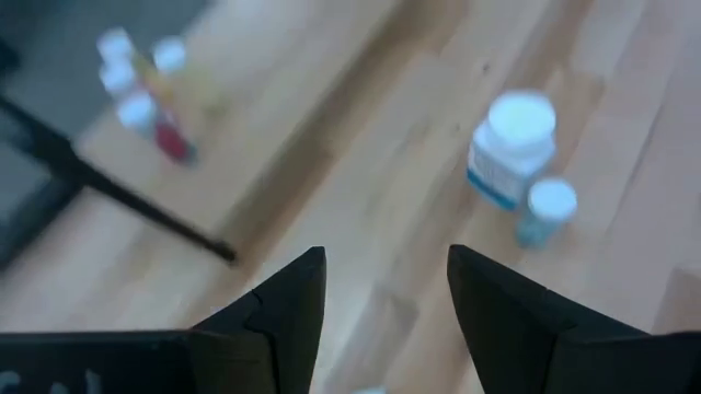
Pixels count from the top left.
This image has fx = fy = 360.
Test item: indicate whether the small teal bottle @ x=547, y=210 is located left or right of the gripper.

right

depth of the blue label @ x=501, y=184
Answer in m.

0.254

If we only count the gripper's forward direction, how far is the small teal bottle @ x=547, y=210 from the fingertips? Answer in m.

0.102

